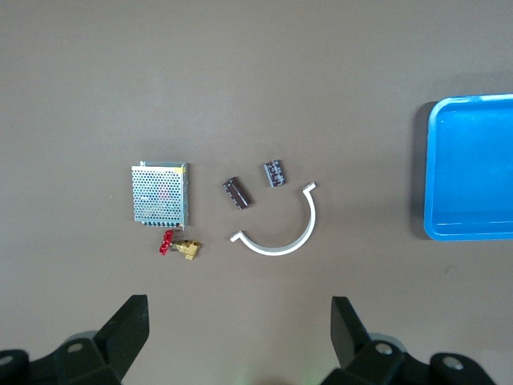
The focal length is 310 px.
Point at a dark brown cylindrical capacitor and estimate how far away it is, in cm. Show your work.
Position in the image: (232, 186)
Endpoints: (228, 180), (246, 207)
Apparent span = sqrt((246 - 228)^2 + (207 - 180)^2) = 32 px
Physical span: about 6.4 cm
Distance = focal length * physical span / apparent span = 310 * 6.4 / 32 = 62.0 cm
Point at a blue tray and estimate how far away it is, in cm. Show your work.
Position in the image: (469, 172)
Endpoints: (468, 96), (468, 239)
Apparent span = 239 - 96 = 143 px
Physical span: about 26.2 cm
Distance = focal length * physical span / apparent span = 310 * 26.2 / 143 = 56.8 cm
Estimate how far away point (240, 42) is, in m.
0.57
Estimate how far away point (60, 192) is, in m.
0.65
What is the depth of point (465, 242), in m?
0.62
